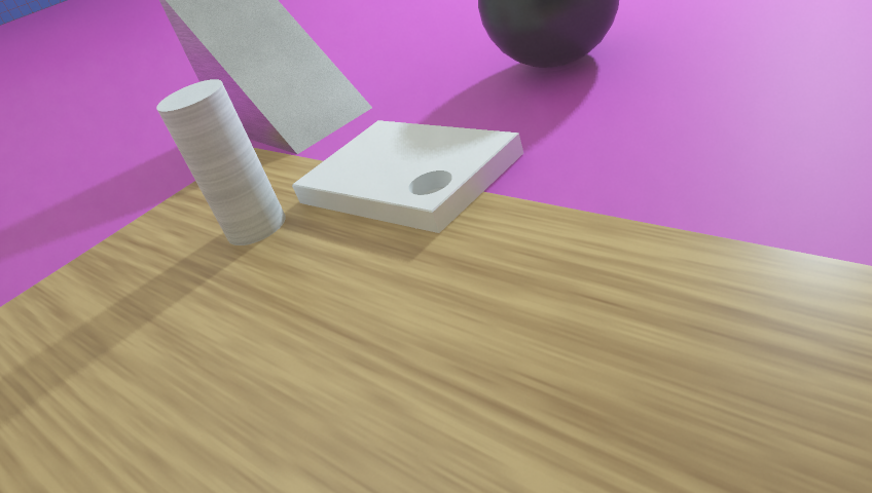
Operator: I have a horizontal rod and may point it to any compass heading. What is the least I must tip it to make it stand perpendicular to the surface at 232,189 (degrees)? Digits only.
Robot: 0
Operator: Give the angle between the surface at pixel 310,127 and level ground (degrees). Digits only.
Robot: 46
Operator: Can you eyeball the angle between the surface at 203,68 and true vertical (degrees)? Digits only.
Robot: 0
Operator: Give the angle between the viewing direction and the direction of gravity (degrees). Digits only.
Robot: 57
